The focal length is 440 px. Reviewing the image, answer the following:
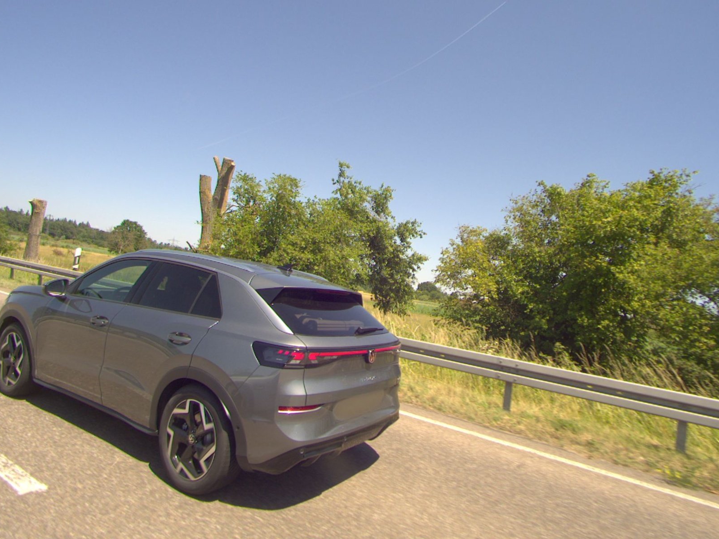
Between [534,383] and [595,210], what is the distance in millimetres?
9441

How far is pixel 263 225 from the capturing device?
16.9 metres

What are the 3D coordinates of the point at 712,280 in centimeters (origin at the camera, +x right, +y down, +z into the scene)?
(662, 20, 814)

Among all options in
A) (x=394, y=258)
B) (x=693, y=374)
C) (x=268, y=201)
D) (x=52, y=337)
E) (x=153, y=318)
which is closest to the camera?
(x=153, y=318)

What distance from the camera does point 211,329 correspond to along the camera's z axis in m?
2.98

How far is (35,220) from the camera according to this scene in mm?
28488

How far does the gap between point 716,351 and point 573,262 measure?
16.1 feet

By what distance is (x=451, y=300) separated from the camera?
16.1 m

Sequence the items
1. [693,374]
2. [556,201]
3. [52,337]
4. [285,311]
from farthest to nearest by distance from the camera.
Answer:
[556,201] → [693,374] → [52,337] → [285,311]

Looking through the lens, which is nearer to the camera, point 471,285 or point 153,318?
point 153,318

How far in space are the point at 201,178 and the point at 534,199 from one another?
13.4 m

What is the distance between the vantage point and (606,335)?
1323 centimetres

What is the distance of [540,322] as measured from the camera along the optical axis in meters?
12.5

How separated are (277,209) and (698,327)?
1349cm

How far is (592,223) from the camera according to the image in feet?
39.6

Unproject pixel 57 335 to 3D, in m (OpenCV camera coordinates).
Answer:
(-2.62, 0.56, 3.91)

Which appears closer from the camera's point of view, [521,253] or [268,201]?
[521,253]

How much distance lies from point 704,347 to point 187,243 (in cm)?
1761

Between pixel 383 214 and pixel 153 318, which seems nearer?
pixel 153 318

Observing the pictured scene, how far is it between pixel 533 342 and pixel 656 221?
495 cm

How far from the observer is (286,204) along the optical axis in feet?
58.0

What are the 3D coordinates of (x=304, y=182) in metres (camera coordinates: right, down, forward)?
(-2.06, -3.11, 16.66)

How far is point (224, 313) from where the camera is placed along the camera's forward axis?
3.40 m
